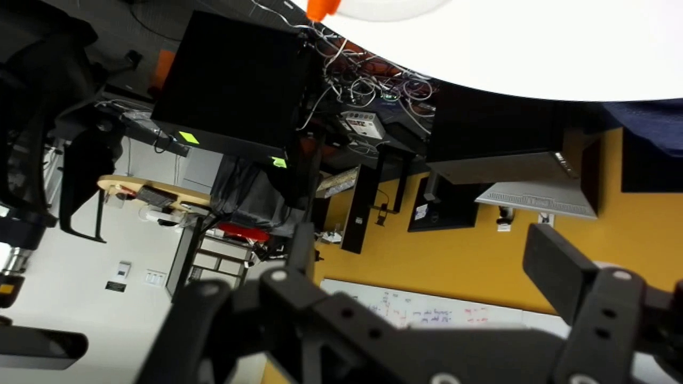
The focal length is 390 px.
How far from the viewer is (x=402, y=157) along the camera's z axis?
3202mm

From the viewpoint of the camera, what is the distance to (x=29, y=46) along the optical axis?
107.8 centimetres

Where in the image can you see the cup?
(397, 8)

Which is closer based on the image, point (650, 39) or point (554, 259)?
point (554, 259)

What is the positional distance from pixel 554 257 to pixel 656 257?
1.80m

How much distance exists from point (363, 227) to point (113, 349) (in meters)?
2.66

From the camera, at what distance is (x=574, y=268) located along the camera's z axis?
0.416 ft

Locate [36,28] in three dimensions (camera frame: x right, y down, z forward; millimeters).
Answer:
(-847, -453, 1079)

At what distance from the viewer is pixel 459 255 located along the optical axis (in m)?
2.46

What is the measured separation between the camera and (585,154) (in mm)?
1752

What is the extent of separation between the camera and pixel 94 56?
2389 millimetres

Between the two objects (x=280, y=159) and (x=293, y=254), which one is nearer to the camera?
(x=293, y=254)

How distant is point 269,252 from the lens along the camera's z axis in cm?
270.3

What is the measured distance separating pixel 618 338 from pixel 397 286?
2900 millimetres

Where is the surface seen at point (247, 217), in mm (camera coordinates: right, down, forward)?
(-489, 126, 1971)

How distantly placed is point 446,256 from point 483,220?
353 mm

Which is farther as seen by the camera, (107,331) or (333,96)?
(107,331)

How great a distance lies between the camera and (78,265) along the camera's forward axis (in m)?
3.69
